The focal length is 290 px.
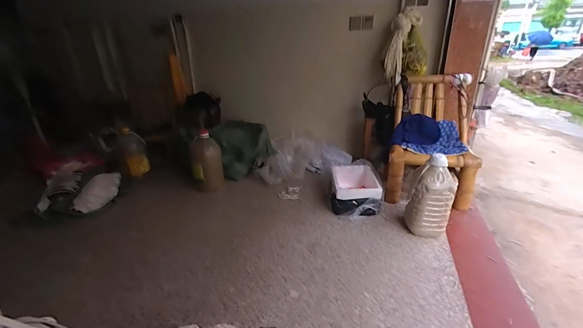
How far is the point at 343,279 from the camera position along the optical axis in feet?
3.85

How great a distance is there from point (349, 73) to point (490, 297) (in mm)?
1657

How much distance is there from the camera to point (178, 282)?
3.541 feet

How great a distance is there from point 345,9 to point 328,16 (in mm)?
131

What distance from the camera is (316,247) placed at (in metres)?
1.33

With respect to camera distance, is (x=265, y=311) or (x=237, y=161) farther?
(x=237, y=161)

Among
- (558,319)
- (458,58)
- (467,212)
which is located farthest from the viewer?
(458,58)

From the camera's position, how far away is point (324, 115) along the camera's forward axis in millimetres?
2349

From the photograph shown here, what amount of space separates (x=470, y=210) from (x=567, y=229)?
464 millimetres

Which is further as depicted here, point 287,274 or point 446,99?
point 446,99

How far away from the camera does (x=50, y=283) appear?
136.7cm

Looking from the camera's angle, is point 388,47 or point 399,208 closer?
point 399,208

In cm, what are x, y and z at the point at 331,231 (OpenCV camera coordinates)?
(20.3, 34.0, 143.5)

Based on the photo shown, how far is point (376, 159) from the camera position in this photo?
1.98 meters

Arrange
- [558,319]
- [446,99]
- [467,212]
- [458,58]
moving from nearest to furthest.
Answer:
[558,319] < [467,212] < [446,99] < [458,58]

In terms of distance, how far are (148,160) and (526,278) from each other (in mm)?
1975

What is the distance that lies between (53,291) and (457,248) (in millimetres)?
1906

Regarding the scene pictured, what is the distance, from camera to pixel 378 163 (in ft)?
6.69

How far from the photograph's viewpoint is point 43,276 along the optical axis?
1382 millimetres

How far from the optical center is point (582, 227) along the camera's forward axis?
1.51m

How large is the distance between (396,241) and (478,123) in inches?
46.59

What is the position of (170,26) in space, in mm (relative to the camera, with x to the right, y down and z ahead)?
(-829, -935, 1950)

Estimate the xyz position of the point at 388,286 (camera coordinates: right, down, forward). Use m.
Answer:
(0.385, 0.485, 1.138)
